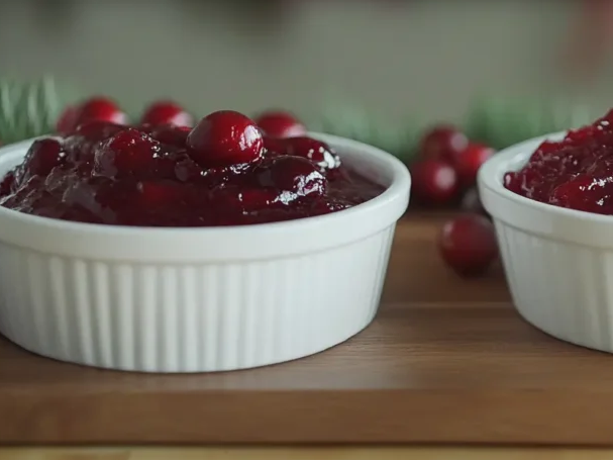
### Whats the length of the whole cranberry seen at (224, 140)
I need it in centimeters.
close to 1.7 centimeters

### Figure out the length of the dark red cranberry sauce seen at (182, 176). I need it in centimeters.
It comes to about 8.4 centimeters.

